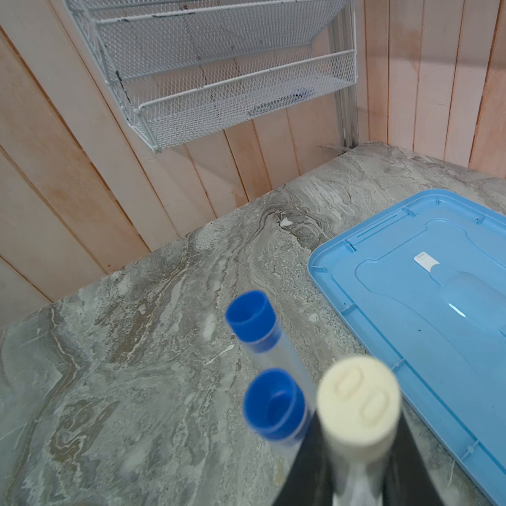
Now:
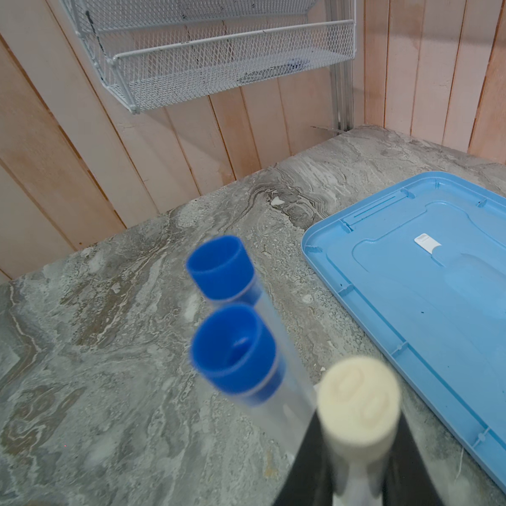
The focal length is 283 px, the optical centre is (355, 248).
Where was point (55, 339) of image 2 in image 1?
[91, 357]
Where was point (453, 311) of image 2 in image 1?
[449, 329]
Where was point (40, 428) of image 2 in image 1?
[82, 438]
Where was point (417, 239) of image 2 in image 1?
[416, 258]
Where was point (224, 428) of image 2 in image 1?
[239, 439]
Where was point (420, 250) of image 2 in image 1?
[420, 268]
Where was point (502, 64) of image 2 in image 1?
[498, 84]
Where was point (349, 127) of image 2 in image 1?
[354, 144]
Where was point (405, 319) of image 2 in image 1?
[403, 336]
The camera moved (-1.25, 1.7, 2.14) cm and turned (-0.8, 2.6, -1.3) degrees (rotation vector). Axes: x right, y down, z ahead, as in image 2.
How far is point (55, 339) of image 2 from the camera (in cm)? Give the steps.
Same point in image 1: (91, 357)
Lens distortion: small, but non-square pixels can throw off triangulation
Estimated depth ≈ 25.6 cm
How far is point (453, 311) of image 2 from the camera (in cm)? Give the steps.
Same point in image 1: (449, 329)
Lens distortion: small
Corrected for the turn = (449, 329) rotated by (0.8, -2.6, 1.3) degrees = (433, 326)
Parallax in x = 433 - 453 = -20 px
Pixels from centre = 433 - 355 = 78 px
Depth = (focal length * move right - pixels from centre * move ahead) / parallax = (283 * (-1.25) - 78 * 2.14) / (-20) = (-353.75 - 166.92) / (-20) = -520.67 / (-20) = 26.0 cm
